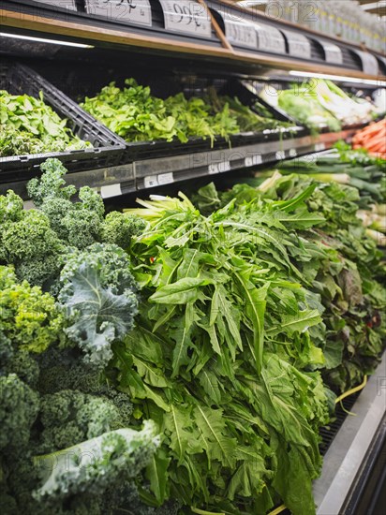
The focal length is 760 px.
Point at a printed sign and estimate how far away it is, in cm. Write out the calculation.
Pixel: (298, 44)
Edge pixels: (285, 30), (309, 58)
Size in pixels = √((309 - 285)² + (58 - 30)²) = 37 px
Actual size ≈ 13.8 cm
Depth = focal length × actual size / size in pixels = 760 × 13.8 / 37 = 283.5 cm
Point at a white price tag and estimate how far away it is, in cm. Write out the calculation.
Pixel: (241, 33)
Edge pixels: (224, 22), (257, 44)
Size in pixels = √((257 - 224)² + (44 - 22)²) = 40 px
Actual size ≈ 12.9 cm
Depth = focal length × actual size / size in pixels = 760 × 12.9 / 40 = 245.1 cm
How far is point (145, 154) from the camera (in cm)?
216.7
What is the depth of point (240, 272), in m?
1.816
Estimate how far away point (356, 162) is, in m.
3.243
